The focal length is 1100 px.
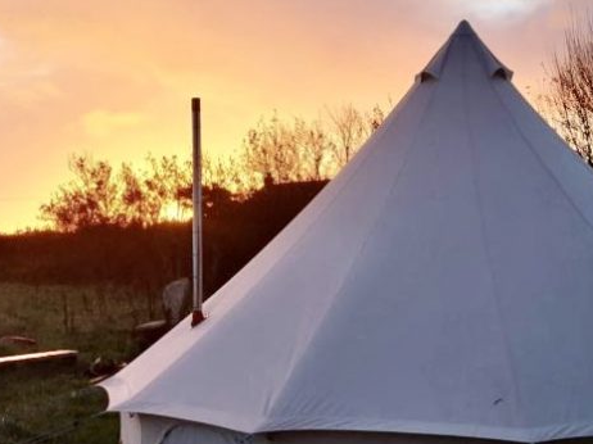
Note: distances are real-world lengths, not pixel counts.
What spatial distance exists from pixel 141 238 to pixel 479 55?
1596cm

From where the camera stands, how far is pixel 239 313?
20.4 feet

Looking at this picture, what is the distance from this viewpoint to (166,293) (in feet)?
42.9

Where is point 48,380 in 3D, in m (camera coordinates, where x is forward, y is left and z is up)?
(10.24, 2.30, -1.47)

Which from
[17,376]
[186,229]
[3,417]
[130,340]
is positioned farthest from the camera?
[186,229]

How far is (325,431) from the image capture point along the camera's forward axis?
5.27 m

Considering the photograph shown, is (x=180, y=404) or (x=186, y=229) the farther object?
(x=186, y=229)

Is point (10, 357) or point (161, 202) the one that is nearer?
point (10, 357)

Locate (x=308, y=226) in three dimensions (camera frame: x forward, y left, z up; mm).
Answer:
(6612, -73, -27)

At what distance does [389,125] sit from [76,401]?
3.71m

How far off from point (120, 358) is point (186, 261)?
635 centimetres

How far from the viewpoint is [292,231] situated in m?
6.80

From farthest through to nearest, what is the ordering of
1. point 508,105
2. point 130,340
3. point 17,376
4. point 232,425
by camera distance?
point 130,340 > point 17,376 > point 508,105 > point 232,425

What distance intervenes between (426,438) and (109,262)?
17.4 metres

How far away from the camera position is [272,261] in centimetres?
659

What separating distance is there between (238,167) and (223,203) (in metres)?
1.09

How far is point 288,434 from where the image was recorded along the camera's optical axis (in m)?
5.33

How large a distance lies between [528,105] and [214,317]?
7.58ft

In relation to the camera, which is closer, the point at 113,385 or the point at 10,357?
the point at 113,385

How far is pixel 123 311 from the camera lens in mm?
15806

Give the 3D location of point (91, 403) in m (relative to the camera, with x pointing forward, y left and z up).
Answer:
(8.68, 1.61, -1.42)

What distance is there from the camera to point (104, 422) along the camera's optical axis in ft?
25.4

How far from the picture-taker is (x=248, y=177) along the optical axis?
1841 cm
